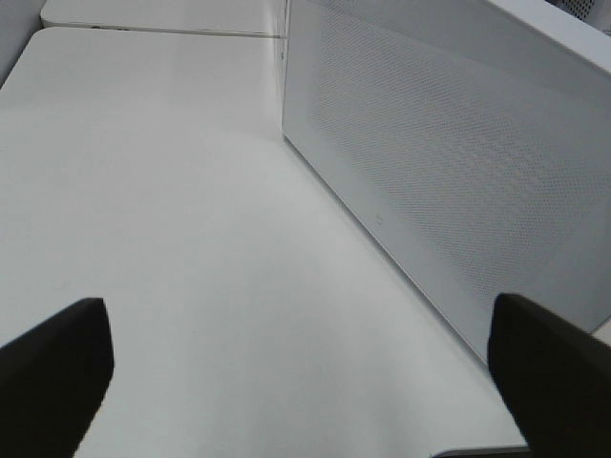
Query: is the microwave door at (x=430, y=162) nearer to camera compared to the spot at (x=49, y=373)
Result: No.
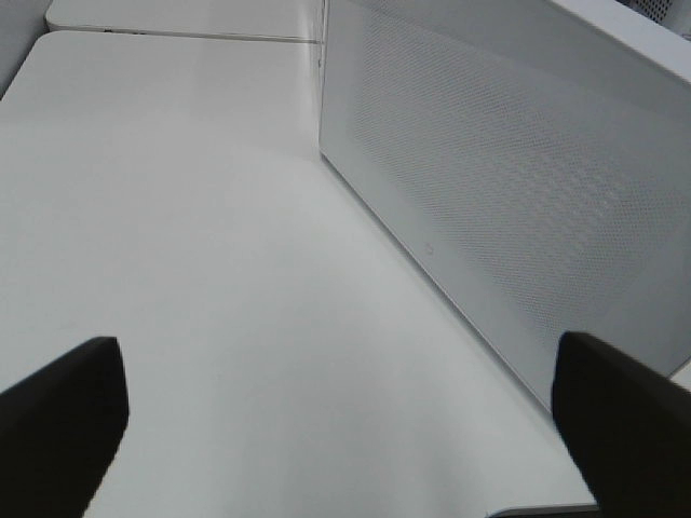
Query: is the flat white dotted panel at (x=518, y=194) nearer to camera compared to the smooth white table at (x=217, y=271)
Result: Yes.
